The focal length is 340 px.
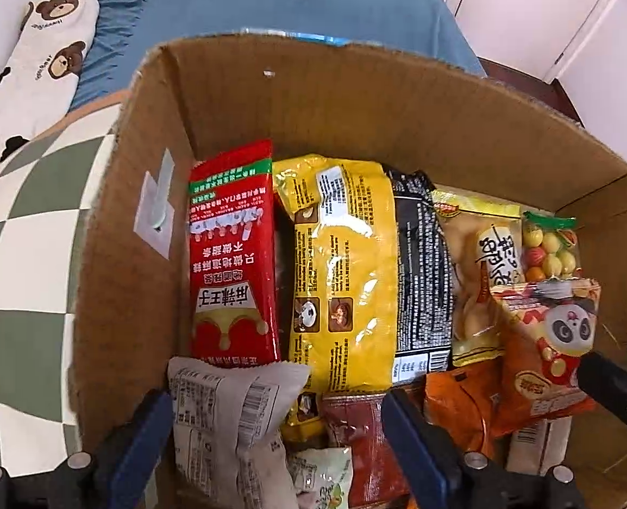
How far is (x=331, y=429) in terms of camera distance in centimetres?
16.4

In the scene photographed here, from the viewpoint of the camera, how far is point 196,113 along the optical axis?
0.162 meters

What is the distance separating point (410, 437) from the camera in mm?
80

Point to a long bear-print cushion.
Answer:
[22,75]

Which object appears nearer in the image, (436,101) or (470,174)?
(436,101)

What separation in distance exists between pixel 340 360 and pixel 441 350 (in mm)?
64

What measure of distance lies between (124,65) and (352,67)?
90.7cm

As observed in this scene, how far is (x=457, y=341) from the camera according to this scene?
183mm

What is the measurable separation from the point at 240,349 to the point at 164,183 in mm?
93

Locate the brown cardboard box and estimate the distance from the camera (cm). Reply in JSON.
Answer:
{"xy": [326, 91], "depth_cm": 15.6}

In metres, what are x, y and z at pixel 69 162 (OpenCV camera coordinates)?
(-0.190, -0.082, 0.208)

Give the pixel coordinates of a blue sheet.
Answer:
(272,4)

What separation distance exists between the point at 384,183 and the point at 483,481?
153 millimetres

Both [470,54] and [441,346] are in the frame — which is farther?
[470,54]

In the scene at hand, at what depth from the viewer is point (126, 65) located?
718 mm

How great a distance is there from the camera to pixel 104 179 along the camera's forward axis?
9.7 centimetres

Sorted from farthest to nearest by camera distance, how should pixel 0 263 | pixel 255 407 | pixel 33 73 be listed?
pixel 33 73, pixel 0 263, pixel 255 407

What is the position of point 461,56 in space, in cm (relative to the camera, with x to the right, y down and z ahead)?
(44.0, -58.6, 78.0)

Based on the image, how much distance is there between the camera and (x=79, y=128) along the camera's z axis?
0.239 meters

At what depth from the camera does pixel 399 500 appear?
0.168 meters
